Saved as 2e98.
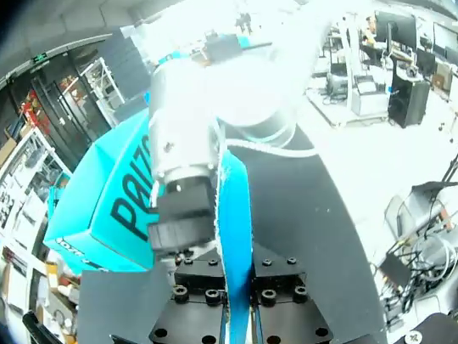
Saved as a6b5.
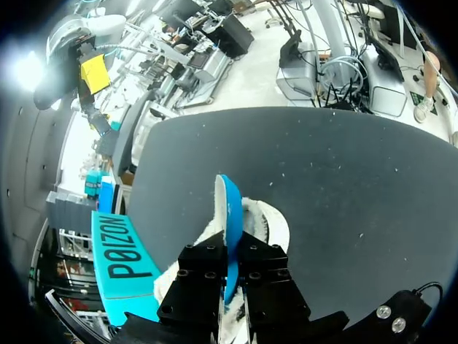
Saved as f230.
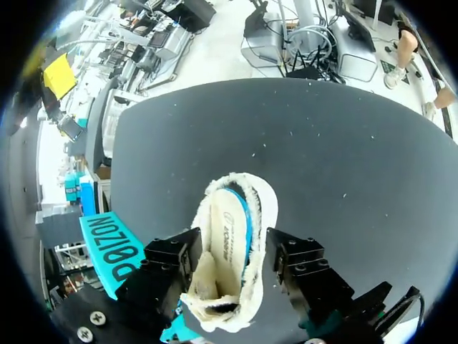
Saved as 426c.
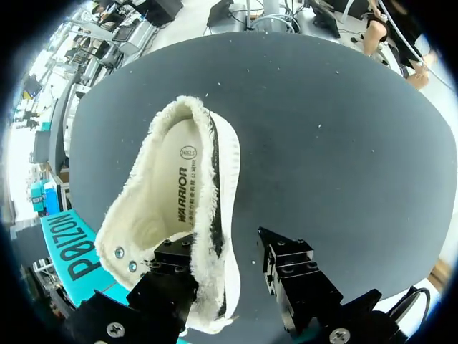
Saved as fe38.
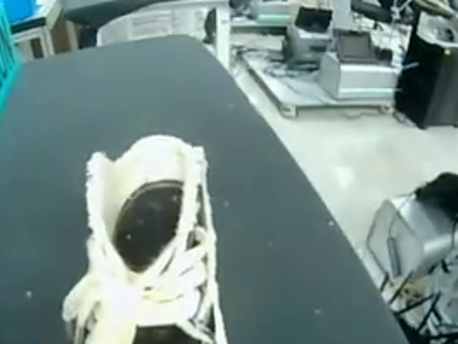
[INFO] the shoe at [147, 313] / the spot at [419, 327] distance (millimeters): 1001
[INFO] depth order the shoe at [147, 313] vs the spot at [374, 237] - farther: spot at [374, 237]
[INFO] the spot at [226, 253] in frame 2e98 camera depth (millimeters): 77
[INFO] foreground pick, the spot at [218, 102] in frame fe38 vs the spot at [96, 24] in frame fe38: spot at [218, 102] in frame fe38
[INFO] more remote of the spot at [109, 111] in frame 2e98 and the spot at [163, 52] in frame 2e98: spot at [163, 52] in frame 2e98
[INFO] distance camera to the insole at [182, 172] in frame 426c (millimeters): 116
